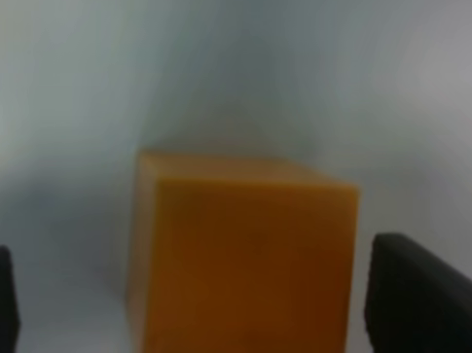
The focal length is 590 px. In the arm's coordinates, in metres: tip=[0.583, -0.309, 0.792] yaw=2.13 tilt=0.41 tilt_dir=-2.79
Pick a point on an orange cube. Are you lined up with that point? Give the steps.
Orange cube: at (241, 256)
Spot straight below the gripper: (177, 267)
Gap right in the picture ≈ 0.012 m
Gap up in the picture ≈ 0.003 m
Picture right, in the arm's axes = (cos(yaw), sin(yaw)) = (cos(2.13), sin(2.13)) = (-0.531, 0.848)
Picture up, in the arm's axes = (-sin(yaw), cos(yaw)) = (-0.848, -0.531)
Move = gap right · picture right + gap up · picture up = 0.012 · (-0.531, 0.848) + 0.003 · (-0.848, -0.531) = (-0.009, 0.009) m
Goal = tip + move = (0.583, -0.309) + (-0.009, 0.009) = (0.574, -0.300) m
Distance to move = √((-0.009)² + 0.009²) = 0.013 m
Lined up (within 0.02 m)? 0.013 < 0.02, so yes
